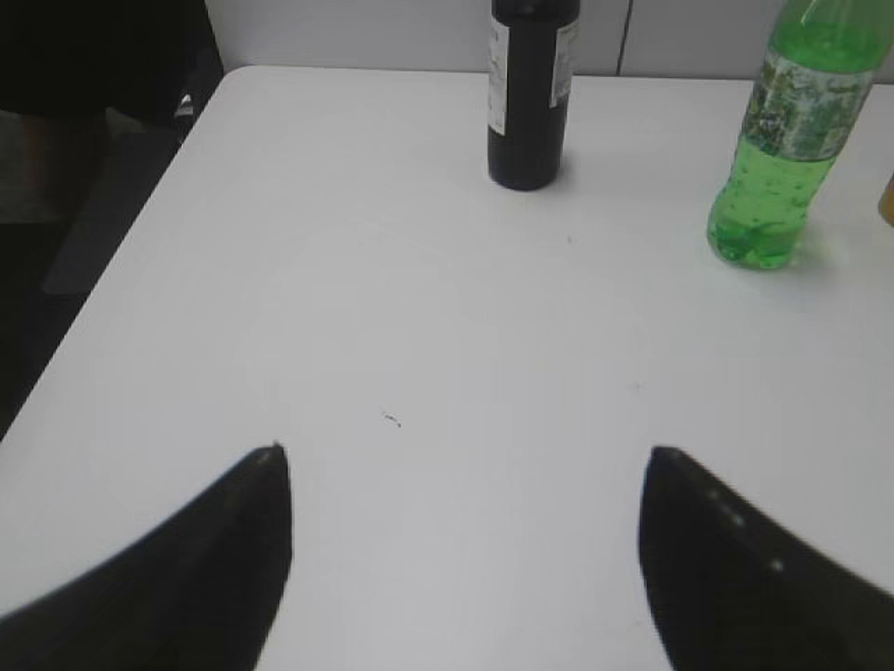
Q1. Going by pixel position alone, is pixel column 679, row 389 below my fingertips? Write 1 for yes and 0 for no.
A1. 0.

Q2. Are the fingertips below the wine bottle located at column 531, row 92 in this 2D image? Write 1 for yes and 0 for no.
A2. 1.

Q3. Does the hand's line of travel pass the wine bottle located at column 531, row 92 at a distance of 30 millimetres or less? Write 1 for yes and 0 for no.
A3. 0

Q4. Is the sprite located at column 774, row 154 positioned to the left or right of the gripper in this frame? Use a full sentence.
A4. Measured against the claw, the sprite located at column 774, row 154 lies right.

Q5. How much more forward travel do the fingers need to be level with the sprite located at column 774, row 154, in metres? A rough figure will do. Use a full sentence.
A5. Along the gripper's pointing direction, the sprite located at column 774, row 154 lies ahead of the fingertips by 0.31 metres.

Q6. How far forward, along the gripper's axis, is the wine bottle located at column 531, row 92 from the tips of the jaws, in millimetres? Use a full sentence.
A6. Only counting the approach direction, the wine bottle located at column 531, row 92 is forward of the fingertip plane by 387 millimetres.

